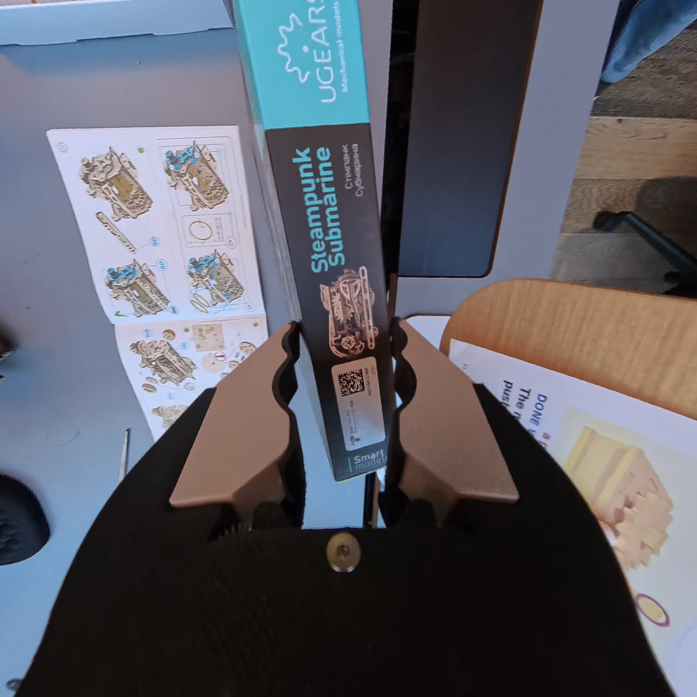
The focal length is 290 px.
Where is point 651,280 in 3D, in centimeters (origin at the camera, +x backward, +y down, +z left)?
(-110.0, -25.7, -114.1)

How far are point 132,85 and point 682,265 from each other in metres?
1.412

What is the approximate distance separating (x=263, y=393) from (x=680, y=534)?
139 millimetres

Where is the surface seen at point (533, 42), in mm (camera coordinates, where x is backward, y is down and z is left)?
(-231, -242, -146)

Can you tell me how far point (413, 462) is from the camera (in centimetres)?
6.9

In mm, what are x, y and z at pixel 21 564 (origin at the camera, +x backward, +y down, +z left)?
(-365, 270, 408)

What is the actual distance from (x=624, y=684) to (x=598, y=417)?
9.2cm

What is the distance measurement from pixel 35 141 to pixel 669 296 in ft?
1.288

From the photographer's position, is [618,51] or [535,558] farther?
[618,51]

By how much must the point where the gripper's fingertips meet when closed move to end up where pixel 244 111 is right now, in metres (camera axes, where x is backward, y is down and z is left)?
(-0.077, -0.173, 0.080)

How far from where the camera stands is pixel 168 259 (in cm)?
25.8

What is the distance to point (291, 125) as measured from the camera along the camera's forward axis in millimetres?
98

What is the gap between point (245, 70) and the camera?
113mm

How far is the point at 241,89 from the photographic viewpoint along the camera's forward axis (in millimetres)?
225

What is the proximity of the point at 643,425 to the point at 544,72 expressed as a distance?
0.295 m

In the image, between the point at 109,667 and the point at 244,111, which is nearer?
the point at 109,667

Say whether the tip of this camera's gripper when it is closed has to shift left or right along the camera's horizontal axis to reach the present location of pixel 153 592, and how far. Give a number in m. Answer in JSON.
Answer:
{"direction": "left", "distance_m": 0.029}

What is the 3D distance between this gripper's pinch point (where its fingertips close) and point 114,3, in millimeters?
246

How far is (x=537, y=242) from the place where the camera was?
0.946 feet

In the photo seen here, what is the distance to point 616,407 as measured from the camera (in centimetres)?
10.4

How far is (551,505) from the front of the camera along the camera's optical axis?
6.1 cm

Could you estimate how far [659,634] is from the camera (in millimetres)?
100

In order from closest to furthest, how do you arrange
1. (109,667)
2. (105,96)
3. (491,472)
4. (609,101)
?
1. (109,667)
2. (491,472)
3. (105,96)
4. (609,101)

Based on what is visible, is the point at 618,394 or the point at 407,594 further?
the point at 618,394

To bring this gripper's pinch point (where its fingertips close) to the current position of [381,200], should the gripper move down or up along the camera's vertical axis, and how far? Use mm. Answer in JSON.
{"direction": "up", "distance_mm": 120}

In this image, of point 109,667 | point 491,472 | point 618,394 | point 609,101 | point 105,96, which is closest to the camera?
point 109,667

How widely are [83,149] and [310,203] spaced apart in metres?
0.250
